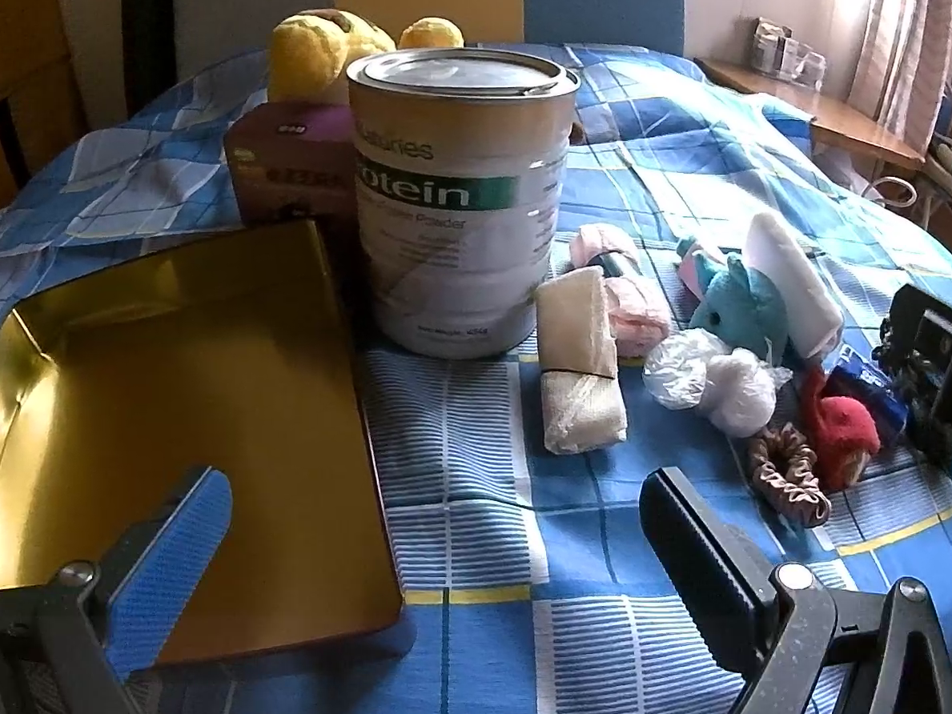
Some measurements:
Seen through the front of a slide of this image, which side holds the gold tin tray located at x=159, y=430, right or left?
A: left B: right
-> A
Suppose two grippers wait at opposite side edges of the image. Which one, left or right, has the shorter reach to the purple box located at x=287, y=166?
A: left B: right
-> A
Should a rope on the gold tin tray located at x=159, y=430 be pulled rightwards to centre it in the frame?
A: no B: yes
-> B
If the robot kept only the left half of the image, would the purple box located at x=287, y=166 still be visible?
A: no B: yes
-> B
